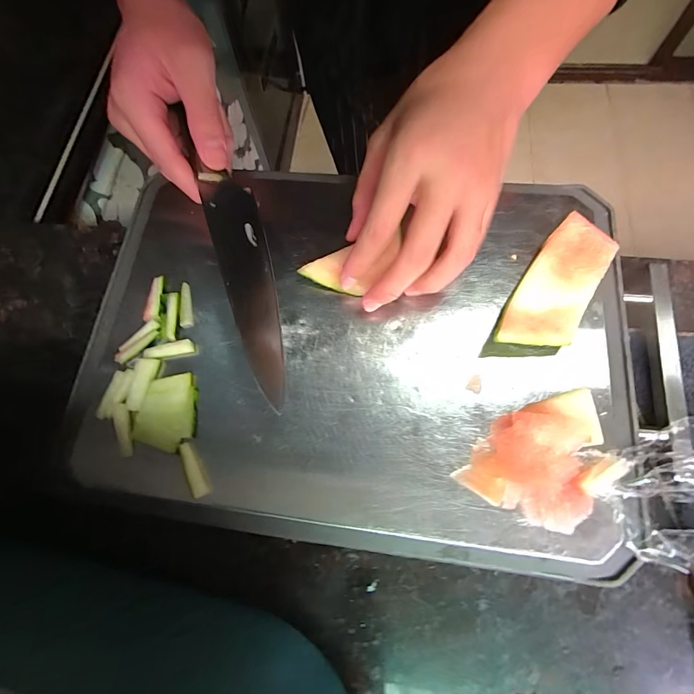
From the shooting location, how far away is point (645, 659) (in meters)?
0.20

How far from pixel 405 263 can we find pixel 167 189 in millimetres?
220

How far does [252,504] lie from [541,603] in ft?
0.61

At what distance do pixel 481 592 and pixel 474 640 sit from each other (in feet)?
0.08

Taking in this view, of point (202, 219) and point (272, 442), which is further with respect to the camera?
point (202, 219)

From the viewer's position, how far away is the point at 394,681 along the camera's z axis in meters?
0.21

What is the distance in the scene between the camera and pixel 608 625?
210mm

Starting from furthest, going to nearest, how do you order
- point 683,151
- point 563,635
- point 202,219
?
point 683,151 → point 202,219 → point 563,635

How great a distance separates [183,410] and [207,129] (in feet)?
0.63

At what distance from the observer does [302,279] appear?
27.1 cm

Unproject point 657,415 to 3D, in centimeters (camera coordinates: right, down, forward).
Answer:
(20.3, 4.5, 23.3)

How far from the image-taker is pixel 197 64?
0.23 meters

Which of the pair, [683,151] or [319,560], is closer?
[319,560]

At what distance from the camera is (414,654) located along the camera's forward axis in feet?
0.69

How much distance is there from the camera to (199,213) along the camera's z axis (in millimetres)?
293

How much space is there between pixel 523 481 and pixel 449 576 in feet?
0.26

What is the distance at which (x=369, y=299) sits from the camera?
9.38 inches

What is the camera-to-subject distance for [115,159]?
1.535 feet

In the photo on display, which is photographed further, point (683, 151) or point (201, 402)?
point (683, 151)

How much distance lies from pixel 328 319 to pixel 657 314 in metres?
0.23

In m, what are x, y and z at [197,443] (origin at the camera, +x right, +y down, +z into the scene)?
(-0.099, 0.063, 0.235)

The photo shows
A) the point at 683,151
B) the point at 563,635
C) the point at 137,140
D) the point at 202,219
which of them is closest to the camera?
the point at 563,635

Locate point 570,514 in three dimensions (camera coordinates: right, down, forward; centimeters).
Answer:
(13.1, 9.8, 20.9)
